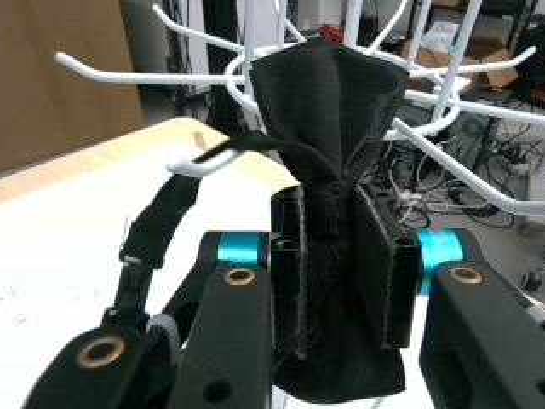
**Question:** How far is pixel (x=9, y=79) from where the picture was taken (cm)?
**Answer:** 151.9 cm

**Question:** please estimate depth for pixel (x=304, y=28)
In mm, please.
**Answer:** 2958 mm

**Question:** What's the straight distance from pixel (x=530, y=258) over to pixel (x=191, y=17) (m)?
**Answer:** 1.424 m

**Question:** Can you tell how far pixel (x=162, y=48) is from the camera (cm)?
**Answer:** 209.5 cm

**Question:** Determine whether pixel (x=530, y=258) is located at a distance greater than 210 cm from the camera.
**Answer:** nope

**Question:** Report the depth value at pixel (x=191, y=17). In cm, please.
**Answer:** 122.1 cm

